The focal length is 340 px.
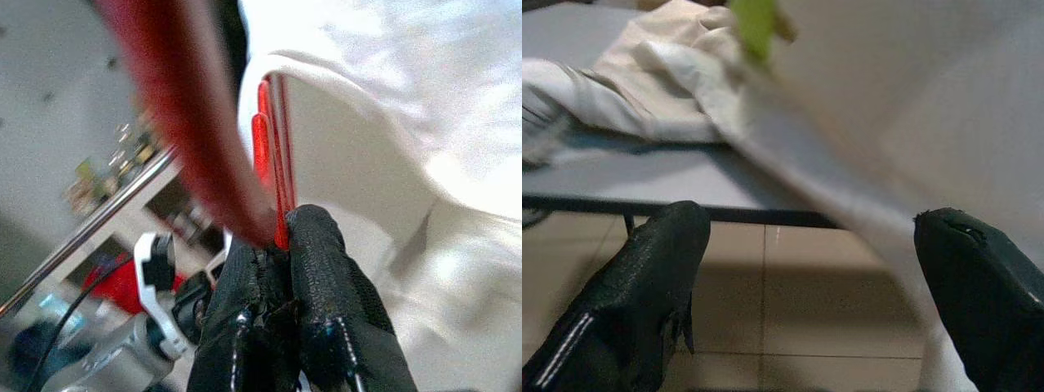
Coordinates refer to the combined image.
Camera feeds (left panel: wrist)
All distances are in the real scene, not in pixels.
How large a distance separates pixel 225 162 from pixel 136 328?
0.894ft

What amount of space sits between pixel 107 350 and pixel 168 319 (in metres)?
0.075

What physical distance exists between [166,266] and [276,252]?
253 millimetres

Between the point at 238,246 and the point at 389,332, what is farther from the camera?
the point at 238,246

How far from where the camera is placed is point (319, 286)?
6.2 centimetres

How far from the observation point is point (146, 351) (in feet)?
0.987

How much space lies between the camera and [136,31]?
0.213 ft

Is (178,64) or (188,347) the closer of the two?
(178,64)

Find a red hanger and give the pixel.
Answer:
(275, 163)

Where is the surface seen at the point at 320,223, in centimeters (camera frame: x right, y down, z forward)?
(1.5, 0.7, 8.3)

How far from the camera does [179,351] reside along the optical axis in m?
0.283

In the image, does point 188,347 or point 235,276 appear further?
point 188,347

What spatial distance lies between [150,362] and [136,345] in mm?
21

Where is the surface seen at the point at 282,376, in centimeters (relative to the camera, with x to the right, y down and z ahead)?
(0.4, 3.3, 6.0)

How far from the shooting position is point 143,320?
31.0cm

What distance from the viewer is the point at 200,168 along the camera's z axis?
8.3 cm

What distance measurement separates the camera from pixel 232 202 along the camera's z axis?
0.287 feet

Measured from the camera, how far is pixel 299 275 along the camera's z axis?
2.62 inches
